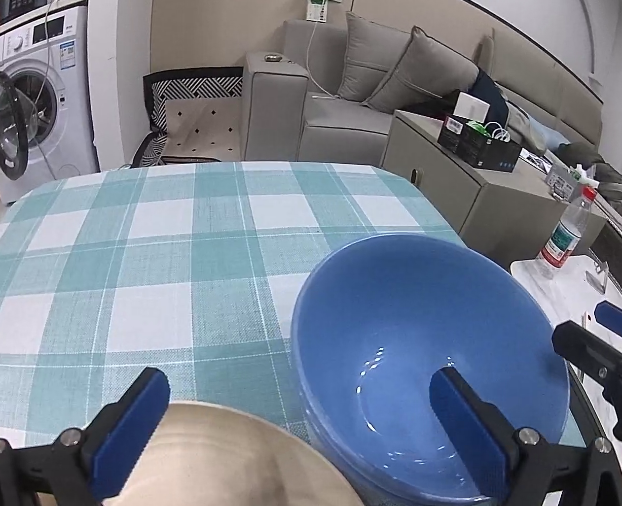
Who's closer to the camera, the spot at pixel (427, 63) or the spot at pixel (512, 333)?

The spot at pixel (512, 333)

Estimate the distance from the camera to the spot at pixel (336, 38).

Approx. 129.1 cm

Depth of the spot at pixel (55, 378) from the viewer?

Approx. 17.2 cm

